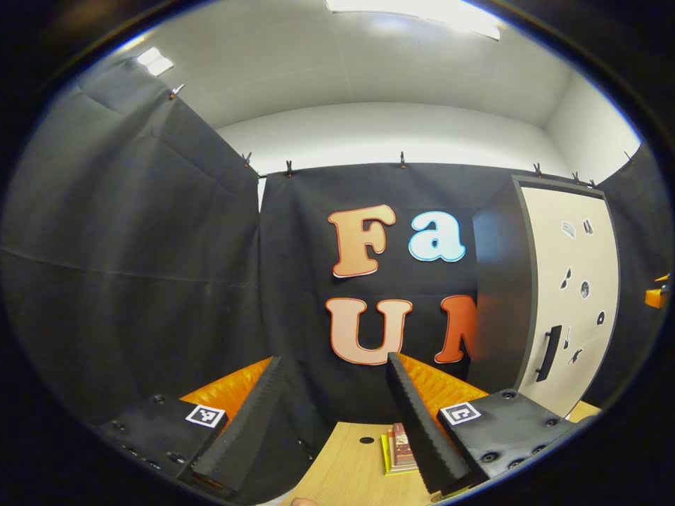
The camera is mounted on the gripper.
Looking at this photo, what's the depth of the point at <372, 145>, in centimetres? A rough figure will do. The camera is 158 centimeters from the point at <372, 145>.
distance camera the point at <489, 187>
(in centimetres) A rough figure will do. Depth: 87 centimeters.
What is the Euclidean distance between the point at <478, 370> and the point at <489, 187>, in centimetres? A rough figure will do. 91 centimeters
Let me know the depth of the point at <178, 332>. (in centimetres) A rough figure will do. The depth is 43 centimeters.
